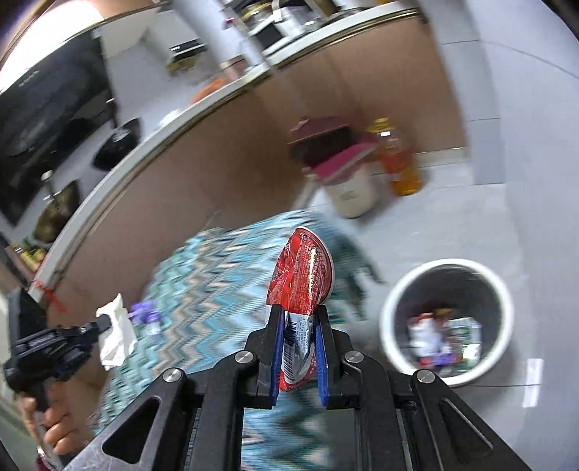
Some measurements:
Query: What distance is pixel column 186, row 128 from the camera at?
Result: 790 millimetres
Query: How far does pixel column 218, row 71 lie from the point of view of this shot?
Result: 1263 millimetres
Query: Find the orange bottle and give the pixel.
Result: column 401, row 164
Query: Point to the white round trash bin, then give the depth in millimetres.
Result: column 448, row 316, 422 millimetres
